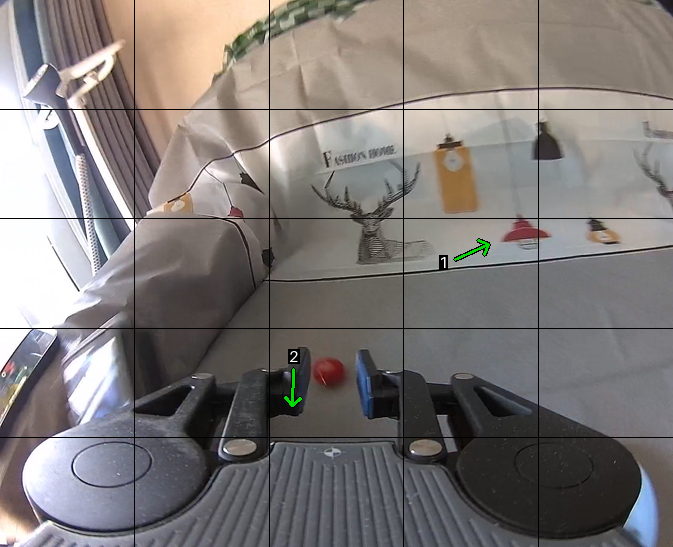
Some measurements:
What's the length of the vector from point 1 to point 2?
Looks like 437 mm.
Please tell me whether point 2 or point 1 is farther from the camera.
That's point 1.
